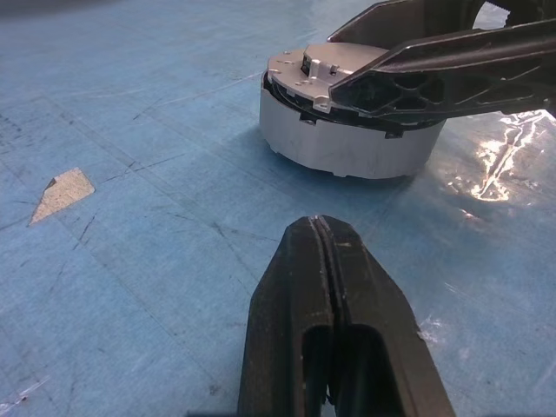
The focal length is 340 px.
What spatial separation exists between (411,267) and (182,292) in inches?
3.42

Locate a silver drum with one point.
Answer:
[347, 148]

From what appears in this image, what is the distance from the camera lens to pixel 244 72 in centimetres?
26.5

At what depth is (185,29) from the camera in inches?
13.21

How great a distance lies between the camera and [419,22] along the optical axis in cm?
17.3

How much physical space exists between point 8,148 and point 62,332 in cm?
12.8

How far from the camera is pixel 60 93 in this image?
9.03 inches

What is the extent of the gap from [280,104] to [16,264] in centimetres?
12.4

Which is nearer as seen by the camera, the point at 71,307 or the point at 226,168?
the point at 71,307

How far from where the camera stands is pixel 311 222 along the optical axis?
9.0 centimetres

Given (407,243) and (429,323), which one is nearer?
(429,323)

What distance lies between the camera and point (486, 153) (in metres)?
0.195

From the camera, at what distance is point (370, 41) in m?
0.181

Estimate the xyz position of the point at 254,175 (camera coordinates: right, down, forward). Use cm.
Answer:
(-1.2, -1.7, 17.2)

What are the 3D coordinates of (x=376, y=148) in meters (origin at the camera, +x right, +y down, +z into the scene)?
(0.042, -0.027, 0.149)

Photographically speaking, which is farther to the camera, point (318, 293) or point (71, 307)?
point (71, 307)

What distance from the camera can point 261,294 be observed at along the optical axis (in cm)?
6.8

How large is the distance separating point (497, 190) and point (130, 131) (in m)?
0.201
